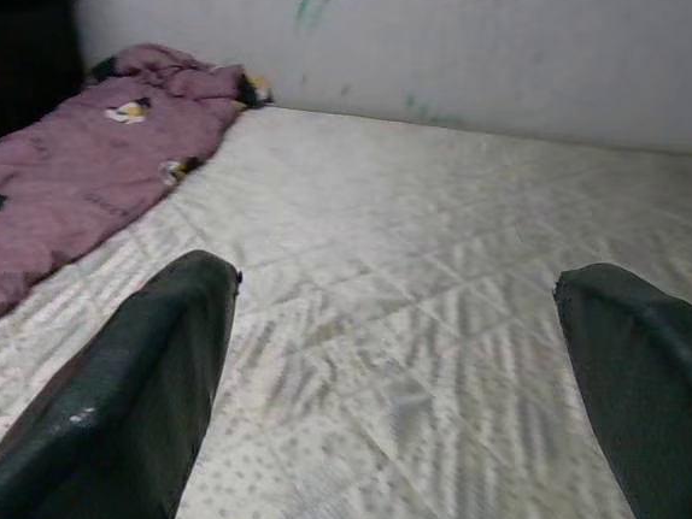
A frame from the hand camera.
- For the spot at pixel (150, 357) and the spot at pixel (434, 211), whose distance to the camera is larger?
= spot at pixel (434, 211)
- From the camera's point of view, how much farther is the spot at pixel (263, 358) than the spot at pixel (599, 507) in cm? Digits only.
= 14.3
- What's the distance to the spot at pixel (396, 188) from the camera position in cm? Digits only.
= 101.7
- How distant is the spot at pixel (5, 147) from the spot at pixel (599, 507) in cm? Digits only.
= 119.4
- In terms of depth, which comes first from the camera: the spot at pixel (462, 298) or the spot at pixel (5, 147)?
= spot at pixel (462, 298)
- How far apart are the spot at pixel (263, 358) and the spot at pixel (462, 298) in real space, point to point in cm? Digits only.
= 30.5
